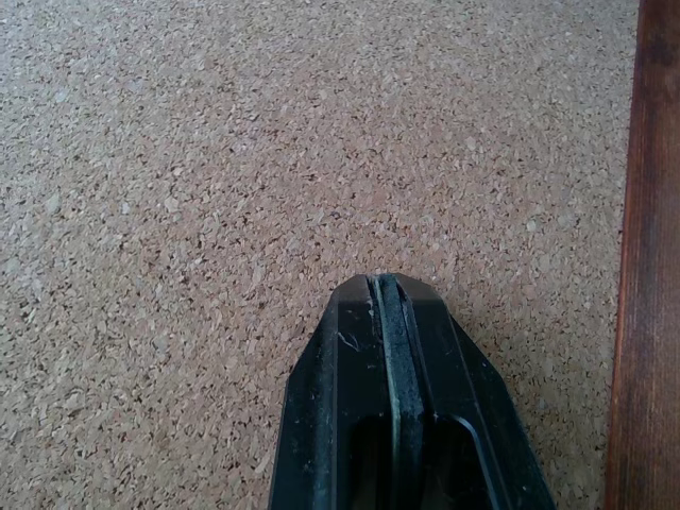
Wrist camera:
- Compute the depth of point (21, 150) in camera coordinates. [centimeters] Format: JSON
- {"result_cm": 11.9}
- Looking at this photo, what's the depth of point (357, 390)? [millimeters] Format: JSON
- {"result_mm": 62}
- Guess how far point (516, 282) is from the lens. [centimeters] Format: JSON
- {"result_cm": 10.6}
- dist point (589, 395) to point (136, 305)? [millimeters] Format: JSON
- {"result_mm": 110}
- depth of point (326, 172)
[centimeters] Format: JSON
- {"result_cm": 11.7}
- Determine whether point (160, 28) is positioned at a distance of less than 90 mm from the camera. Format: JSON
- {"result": false}
